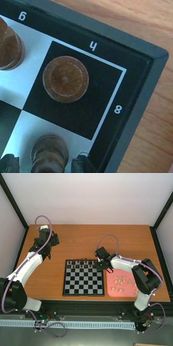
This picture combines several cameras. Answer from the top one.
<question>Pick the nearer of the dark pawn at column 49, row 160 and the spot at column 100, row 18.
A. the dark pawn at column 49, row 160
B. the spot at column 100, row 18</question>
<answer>A</answer>
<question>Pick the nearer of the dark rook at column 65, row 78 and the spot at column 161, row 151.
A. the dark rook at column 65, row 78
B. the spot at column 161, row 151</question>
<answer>A</answer>
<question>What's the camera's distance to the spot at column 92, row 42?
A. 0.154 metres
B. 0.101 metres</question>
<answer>B</answer>
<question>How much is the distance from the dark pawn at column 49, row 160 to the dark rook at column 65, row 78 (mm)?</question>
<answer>29 millimetres</answer>
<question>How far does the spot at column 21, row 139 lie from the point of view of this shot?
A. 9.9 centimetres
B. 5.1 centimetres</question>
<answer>A</answer>
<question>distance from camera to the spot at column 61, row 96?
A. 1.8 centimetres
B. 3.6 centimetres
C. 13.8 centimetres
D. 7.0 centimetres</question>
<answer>D</answer>
